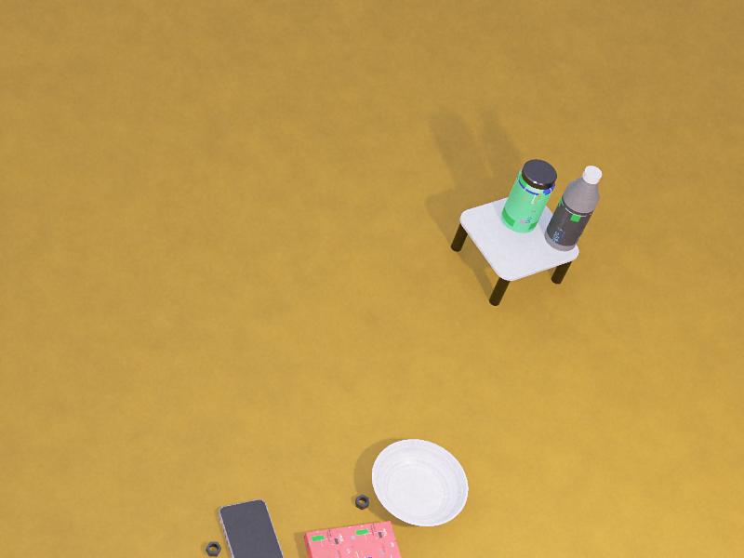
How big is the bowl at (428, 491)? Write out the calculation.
Real size ≈ 15.0 cm
Opposite edges: (385, 448), (454, 516)
Apparent size = sqrt((454 - 385)^2 + (516 - 448)^2) = 97 px
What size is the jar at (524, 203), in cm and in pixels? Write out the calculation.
Real size ≈ 13.7 cm
Opposite edges: (512, 230), (544, 162)
Apparent size = sqrt((544 - 512)^2 + (230 - 162)^2) = 75 px
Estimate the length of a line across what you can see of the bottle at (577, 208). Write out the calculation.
Real size ≈ 5.9 cm
Opposite edges: (559, 200), (590, 215)
Apparent size = sqrt((590 - 559)^2 + (215 - 200)^2) = 34 px
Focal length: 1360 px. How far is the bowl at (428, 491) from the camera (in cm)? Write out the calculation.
Depth = focal length * real size / apparent size = 1360 * 15.0 / 97 = 210.3 cm
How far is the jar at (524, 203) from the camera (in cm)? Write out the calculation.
Depth = focal length * real size / apparent size = 1360 * 13.7 / 75 = 248.4 cm
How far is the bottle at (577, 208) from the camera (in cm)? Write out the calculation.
Depth = focal length * real size / apparent size = 1360 * 5.9 / 34 = 236.0 cm
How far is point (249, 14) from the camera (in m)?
2.739
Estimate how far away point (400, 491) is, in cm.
211.3
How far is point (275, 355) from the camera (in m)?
2.227
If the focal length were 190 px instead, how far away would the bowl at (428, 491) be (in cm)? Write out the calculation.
Depth = focal length * real size / apparent size = 190 * 15.0 / 97 = 29.4 cm
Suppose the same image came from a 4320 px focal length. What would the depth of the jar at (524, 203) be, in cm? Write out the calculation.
Depth = focal length * real size / apparent size = 4320 * 13.7 / 75 = 789.1 cm
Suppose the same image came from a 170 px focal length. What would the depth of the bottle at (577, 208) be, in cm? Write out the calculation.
Depth = focal length * real size / apparent size = 170 * 5.9 / 34 = 29.5 cm
